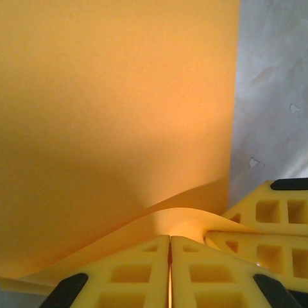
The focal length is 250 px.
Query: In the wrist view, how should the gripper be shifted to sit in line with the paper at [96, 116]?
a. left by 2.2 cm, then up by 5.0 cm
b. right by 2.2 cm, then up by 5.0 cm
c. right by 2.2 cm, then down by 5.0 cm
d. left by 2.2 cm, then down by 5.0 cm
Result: a
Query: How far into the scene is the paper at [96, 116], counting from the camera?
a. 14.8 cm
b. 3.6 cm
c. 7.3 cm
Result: c
